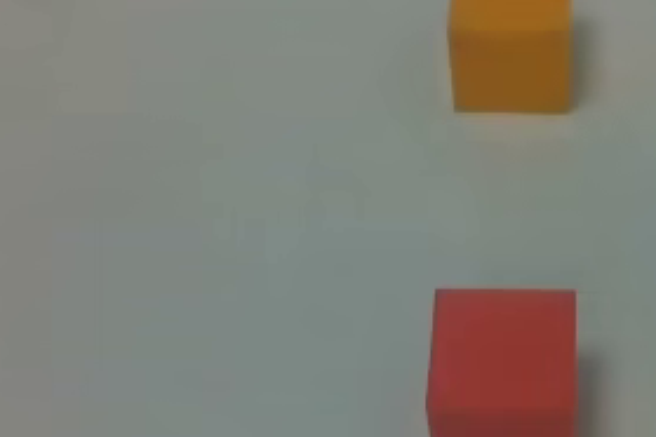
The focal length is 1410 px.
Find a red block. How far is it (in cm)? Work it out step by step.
Location: (499, 400)
Edges: (429, 385), (574, 385)
Span in pixels = 574 - 429 = 145 px
Physical span ~ 4.0 cm
Depth = focal length * physical span / span in pixels = 1410 * 4.0 / 145 = 38.9 cm
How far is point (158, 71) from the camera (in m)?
0.523
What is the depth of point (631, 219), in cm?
47.6
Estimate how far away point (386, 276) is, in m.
0.463
